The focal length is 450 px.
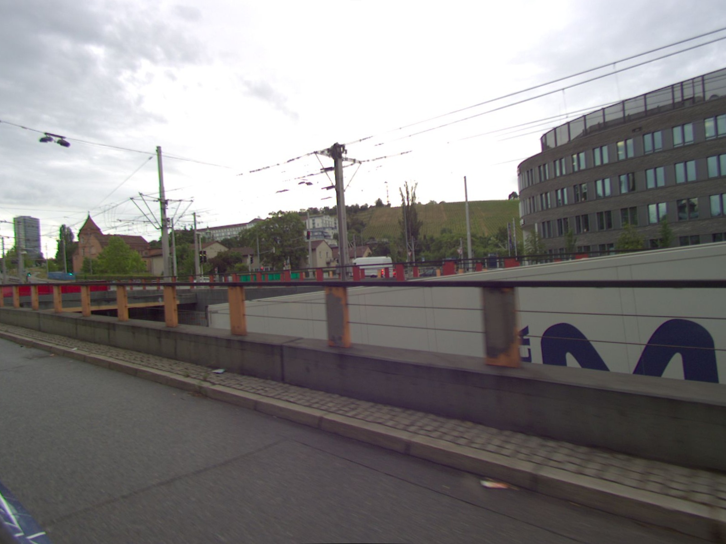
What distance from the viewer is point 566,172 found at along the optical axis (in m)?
55.5

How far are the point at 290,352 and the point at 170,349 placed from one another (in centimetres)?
205

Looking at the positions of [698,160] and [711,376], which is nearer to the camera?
[711,376]

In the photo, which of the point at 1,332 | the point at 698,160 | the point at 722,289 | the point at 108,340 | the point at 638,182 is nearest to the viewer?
the point at 722,289

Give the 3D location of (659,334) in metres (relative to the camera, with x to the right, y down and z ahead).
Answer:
(2.95, 0.60, 4.53)

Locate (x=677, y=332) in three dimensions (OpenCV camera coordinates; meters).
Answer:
(3.05, 0.57, 4.42)

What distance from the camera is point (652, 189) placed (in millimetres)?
47558

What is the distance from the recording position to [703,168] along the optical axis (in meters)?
44.1

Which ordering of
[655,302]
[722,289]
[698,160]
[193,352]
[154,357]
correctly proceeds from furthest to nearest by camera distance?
1. [698,160]
2. [154,357]
3. [193,352]
4. [655,302]
5. [722,289]

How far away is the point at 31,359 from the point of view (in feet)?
34.7

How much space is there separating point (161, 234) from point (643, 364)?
37540 millimetres

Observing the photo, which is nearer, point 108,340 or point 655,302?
point 655,302

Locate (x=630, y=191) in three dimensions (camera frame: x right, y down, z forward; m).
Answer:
(28.98, -8.52, 49.43)

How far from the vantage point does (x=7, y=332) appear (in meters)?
14.2

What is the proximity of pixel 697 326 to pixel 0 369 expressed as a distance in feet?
42.6

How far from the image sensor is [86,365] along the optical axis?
9.57 metres

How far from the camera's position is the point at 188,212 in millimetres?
38095

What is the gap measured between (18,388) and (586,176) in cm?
5691

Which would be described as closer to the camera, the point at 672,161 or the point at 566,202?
the point at 672,161

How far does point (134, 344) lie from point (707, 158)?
5295cm

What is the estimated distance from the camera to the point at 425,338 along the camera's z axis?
20.6ft

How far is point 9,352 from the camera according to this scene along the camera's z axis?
38.8 ft

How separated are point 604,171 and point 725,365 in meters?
54.5
